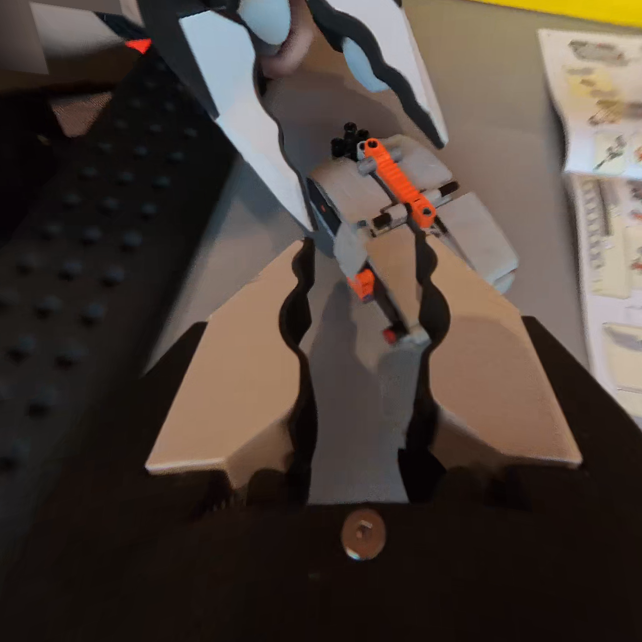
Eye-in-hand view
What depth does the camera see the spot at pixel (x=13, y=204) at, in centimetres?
26.4
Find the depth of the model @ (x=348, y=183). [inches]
7.1
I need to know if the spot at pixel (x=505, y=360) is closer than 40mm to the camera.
No.
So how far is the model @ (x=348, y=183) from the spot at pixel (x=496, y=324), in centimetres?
11.9
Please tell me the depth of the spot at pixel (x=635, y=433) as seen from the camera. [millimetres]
63
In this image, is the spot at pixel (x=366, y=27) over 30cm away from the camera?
No.
